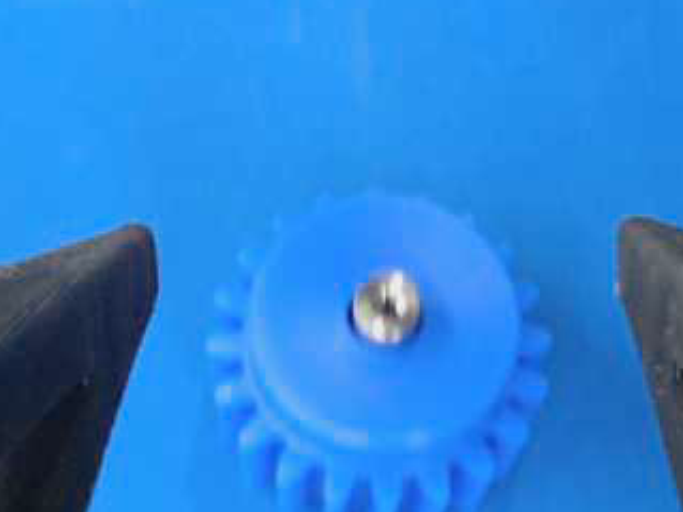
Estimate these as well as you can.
<question>is the spot at column 410, row 294 further away than 20 in from cam
(yes/no)</question>
<answer>no</answer>
<question>is the shaft @ column 386, row 305 further away than 20 in from cam
(yes/no)</question>
<answer>no</answer>
<question>is the spot at column 341, row 123 further away than 29 in from cam
(yes/no)</question>
<answer>no</answer>
<question>is the spot at column 444, row 309 further away than 4.2 in from cam
(yes/no)</question>
<answer>yes</answer>
<question>is the spot at column 395, row 28 further away than 30 in from cam
(yes/no)</question>
<answer>no</answer>
<question>is the spot at column 311, row 270 further away than 18 in from cam
(yes/no)</question>
<answer>no</answer>
<question>What's the depth to the spot at column 557, row 483? Use inches. Round it.</question>
<answer>approx. 11 in</answer>
<question>What's the distance to the spot at column 16, row 189 from the camera position? Use inches. Round it.</question>
<answer>approx. 12 in</answer>
